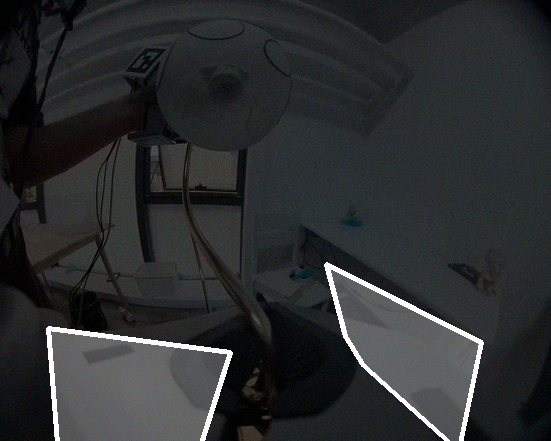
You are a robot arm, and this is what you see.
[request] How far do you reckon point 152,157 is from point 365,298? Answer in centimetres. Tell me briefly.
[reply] Somewhere around 232.8 centimeters.
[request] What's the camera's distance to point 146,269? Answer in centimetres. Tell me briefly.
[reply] Roughly 105.9 centimeters from the viewpoint.
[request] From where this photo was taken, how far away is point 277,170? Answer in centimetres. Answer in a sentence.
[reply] It's 109.1 centimeters away.
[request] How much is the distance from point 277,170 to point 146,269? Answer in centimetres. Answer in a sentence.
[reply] That's roughly 141.4 centimeters.
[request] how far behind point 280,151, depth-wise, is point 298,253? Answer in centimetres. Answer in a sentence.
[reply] It's 18.3 centimeters farther away.
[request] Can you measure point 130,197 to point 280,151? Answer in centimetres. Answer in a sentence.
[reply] I get 131.4 centimeters.
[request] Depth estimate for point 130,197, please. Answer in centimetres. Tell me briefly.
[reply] Maybe 100.3 centimeters.
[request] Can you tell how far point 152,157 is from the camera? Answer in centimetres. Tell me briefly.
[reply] Maybe 112.9 centimeters.
